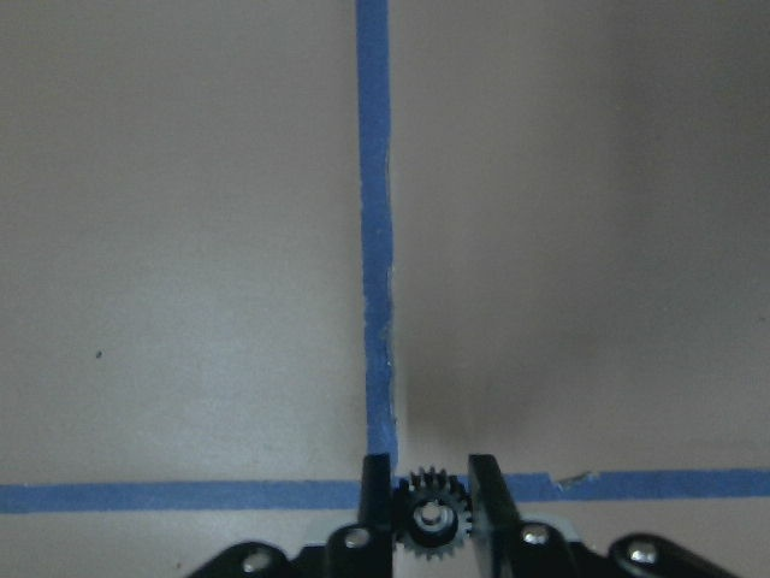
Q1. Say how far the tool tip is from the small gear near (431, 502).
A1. 1.1 centimetres.

